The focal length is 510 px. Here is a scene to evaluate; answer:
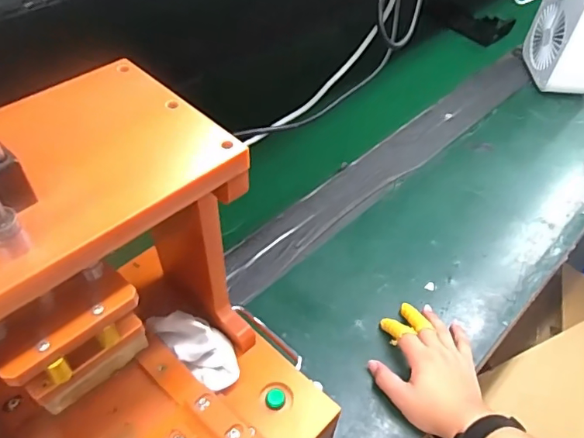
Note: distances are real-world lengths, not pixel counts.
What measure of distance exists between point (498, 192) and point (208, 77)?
0.96 metres

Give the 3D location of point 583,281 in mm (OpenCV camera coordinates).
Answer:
(712, 151, 1172)

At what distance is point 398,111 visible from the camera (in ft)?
3.09

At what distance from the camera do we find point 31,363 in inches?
10.20

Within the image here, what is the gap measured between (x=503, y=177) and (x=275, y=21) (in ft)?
3.18

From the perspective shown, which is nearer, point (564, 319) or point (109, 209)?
point (109, 209)

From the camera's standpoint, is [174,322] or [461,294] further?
[461,294]

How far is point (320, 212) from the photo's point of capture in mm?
723

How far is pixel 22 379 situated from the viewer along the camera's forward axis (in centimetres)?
25.9

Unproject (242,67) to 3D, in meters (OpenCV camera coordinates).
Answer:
(-0.141, -0.439, 1.534)

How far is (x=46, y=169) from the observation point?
281 mm

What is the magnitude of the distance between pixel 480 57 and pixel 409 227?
54.4cm

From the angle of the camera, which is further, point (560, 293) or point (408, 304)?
point (560, 293)

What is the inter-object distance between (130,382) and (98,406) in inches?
1.11

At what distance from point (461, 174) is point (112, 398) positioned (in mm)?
614

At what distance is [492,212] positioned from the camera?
747mm

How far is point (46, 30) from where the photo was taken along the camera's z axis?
1131mm

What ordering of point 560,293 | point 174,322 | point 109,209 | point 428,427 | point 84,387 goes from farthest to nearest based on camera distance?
point 560,293
point 428,427
point 174,322
point 84,387
point 109,209

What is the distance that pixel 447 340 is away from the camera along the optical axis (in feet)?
1.89

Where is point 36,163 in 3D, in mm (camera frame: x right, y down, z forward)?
(-133, -28, 282)

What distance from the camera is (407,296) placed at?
0.65 metres

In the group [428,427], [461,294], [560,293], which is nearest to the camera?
[428,427]

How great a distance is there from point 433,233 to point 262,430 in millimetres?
403
